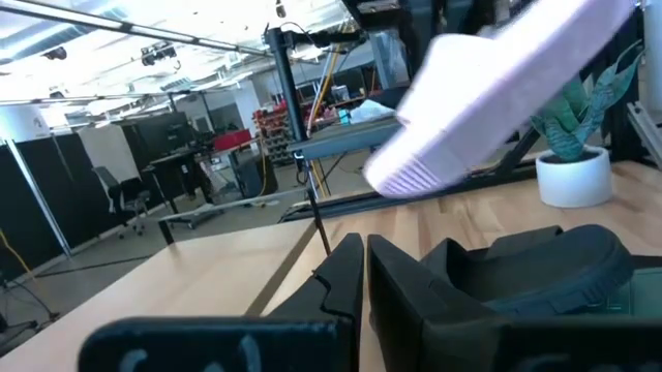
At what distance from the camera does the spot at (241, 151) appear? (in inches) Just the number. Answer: 149.8
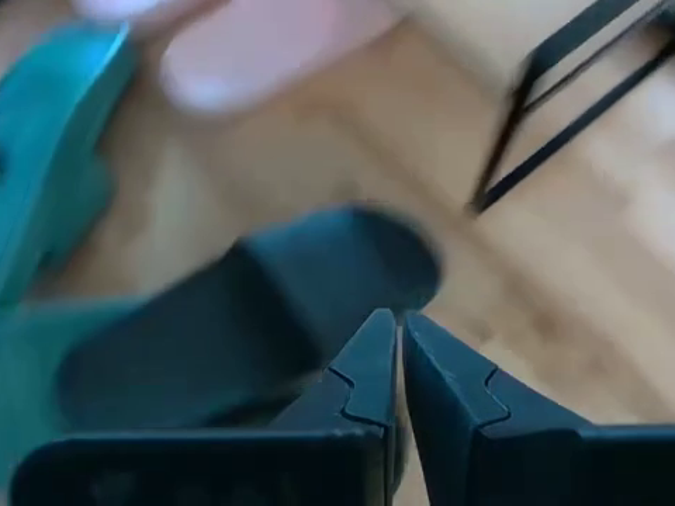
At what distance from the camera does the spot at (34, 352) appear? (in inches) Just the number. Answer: 11.1
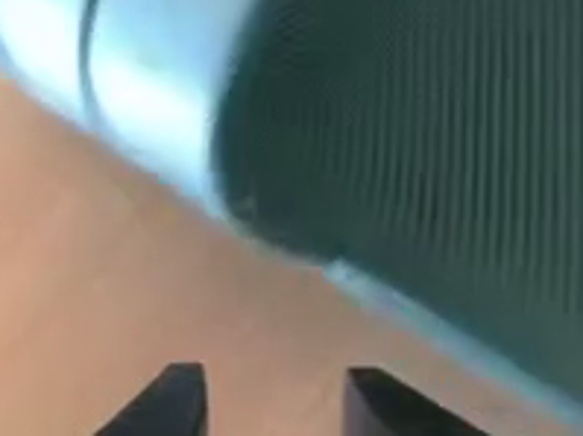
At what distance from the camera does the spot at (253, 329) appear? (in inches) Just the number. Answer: 11.5
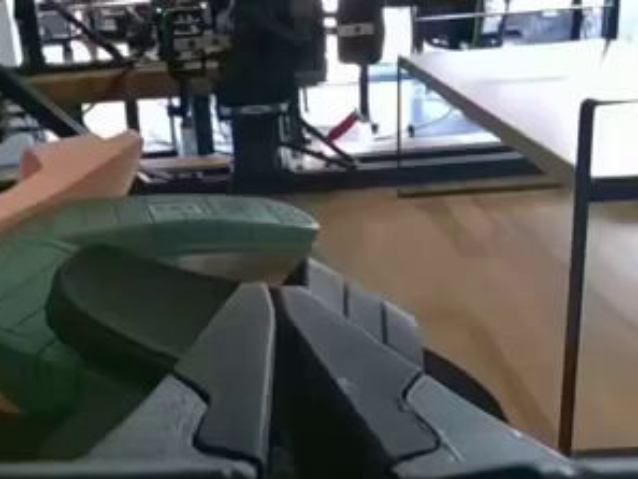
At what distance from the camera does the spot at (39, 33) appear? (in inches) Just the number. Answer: 74.3
